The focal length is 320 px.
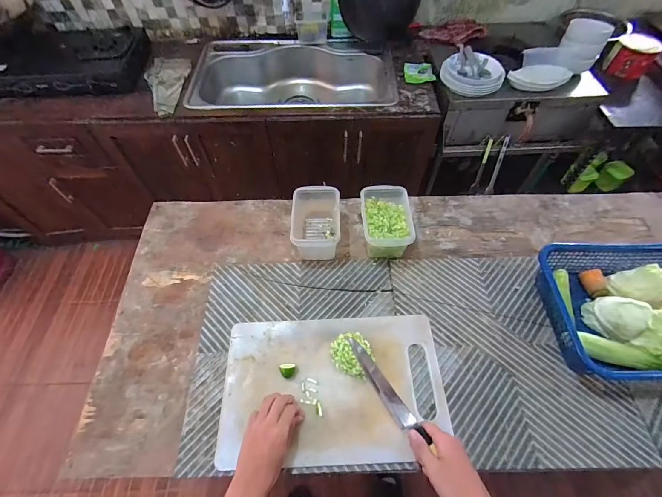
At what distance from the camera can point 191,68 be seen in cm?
141.6

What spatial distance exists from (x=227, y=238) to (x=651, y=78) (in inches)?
63.69

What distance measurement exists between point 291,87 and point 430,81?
66.1 cm

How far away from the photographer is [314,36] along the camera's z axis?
56.59 inches

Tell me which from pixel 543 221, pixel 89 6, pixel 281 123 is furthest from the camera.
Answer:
pixel 89 6

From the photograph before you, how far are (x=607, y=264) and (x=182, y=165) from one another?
1445 millimetres

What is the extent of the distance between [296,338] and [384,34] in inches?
51.55

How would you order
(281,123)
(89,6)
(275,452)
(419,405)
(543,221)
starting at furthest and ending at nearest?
1. (89,6)
2. (281,123)
3. (543,221)
4. (419,405)
5. (275,452)

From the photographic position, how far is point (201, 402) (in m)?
0.591

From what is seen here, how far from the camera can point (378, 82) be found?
55.65 inches

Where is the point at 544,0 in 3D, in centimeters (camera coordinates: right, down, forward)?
(91.1, -105.8, 138.6)

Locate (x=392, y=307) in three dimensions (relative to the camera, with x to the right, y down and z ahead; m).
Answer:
(0.128, 0.123, 0.680)

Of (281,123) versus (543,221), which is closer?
(543,221)

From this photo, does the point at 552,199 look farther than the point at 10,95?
No

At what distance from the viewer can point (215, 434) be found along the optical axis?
1.846 feet

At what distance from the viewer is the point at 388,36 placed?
53.16 inches

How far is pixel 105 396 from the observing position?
0.606 meters

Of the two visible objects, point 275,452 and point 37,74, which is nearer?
point 275,452

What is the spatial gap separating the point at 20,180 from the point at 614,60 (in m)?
2.653

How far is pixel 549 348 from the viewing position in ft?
2.063

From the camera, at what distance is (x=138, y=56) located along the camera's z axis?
1.370m

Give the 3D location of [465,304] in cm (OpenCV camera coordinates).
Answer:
(28.2, 11.7, 68.2)

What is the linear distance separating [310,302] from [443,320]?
0.907 feet
